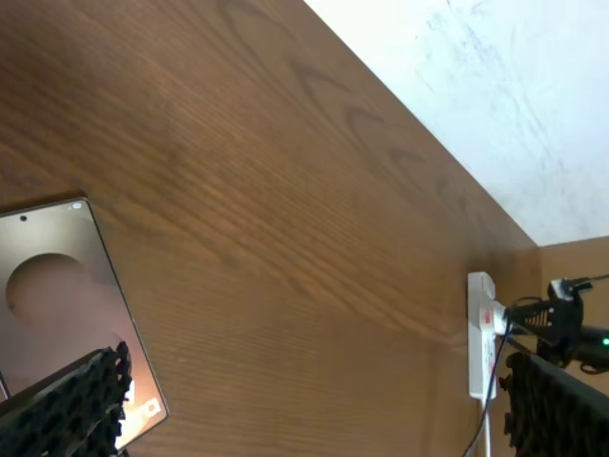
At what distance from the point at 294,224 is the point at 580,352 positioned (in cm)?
44.9

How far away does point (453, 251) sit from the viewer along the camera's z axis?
0.699 metres

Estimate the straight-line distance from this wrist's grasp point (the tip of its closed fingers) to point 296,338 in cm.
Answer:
31.8

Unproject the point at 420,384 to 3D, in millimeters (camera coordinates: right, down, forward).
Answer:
(159, 212, 552)

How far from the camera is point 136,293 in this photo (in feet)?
0.992

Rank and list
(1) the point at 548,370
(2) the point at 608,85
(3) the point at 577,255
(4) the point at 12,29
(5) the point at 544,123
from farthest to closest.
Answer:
(3) the point at 577,255, (5) the point at 544,123, (2) the point at 608,85, (4) the point at 12,29, (1) the point at 548,370

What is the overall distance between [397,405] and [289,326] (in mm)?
210

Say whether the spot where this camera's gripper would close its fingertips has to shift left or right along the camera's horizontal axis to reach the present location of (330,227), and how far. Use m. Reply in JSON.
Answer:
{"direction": "right", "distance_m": 0.026}

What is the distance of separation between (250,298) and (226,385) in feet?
0.245

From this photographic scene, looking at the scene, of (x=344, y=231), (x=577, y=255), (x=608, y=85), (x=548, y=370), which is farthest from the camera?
(x=577, y=255)

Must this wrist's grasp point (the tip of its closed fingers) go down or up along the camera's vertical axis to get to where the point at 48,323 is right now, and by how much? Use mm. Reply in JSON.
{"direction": "down", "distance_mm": 23}

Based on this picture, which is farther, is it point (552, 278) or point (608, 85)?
point (552, 278)

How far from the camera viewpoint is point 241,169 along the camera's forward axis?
0.392 meters

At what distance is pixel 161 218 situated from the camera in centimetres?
32.7

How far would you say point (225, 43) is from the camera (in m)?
0.405

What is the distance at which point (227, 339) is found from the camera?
35.0cm

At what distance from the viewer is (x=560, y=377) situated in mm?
75

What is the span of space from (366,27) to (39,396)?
1.847 feet

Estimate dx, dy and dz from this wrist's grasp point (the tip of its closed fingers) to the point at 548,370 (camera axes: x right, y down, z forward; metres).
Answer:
(0.044, -0.006, -0.017)

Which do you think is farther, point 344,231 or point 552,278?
point 552,278

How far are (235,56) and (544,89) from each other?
1.505ft

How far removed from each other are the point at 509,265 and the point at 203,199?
2.561ft

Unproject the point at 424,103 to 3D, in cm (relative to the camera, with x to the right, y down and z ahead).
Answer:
(19.4, -20.1, 65.3)

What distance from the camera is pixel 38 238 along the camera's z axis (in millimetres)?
257

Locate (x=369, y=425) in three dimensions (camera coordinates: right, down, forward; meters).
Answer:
(0.075, 0.224, 0.462)

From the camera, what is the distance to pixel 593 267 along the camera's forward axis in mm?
953

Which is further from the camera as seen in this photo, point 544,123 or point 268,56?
point 544,123
